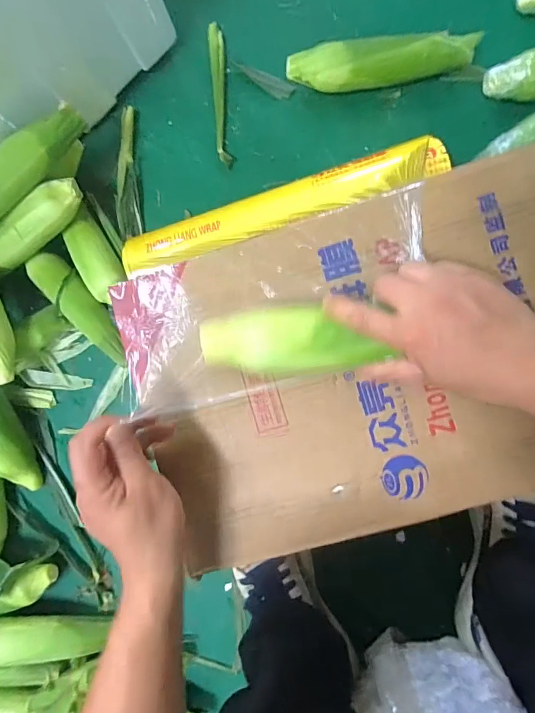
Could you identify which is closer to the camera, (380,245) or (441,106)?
(380,245)

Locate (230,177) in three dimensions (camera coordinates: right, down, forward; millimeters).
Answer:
(-55, -266, 594)

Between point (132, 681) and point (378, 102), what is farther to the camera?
point (378, 102)

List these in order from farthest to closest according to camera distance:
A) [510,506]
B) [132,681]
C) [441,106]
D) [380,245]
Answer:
[441,106]
[510,506]
[380,245]
[132,681]

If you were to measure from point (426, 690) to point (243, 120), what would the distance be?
0.764 metres

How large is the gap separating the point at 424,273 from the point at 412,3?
21.00 inches

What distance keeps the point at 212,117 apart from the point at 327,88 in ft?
0.560

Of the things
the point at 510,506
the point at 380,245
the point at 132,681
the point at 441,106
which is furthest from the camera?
the point at 441,106

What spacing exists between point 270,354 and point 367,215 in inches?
6.37

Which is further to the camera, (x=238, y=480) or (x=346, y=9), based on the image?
(x=346, y=9)

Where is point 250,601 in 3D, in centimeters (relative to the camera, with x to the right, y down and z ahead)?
(-2.2, 31.6, 51.7)

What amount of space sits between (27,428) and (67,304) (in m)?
0.212

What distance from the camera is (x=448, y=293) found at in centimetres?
28.7

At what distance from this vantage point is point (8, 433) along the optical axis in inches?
23.35

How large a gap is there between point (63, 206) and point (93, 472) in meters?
0.391

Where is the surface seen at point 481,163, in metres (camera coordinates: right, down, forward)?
(0.194, -0.174, 0.362)

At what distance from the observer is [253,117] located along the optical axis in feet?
1.923

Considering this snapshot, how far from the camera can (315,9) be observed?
585 mm

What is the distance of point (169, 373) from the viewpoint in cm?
37.3

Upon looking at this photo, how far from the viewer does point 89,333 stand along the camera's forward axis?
22.88 inches

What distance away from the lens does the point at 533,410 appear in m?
0.272

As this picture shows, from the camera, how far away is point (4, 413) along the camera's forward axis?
59.4 cm

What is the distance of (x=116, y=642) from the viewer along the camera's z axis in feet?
0.972
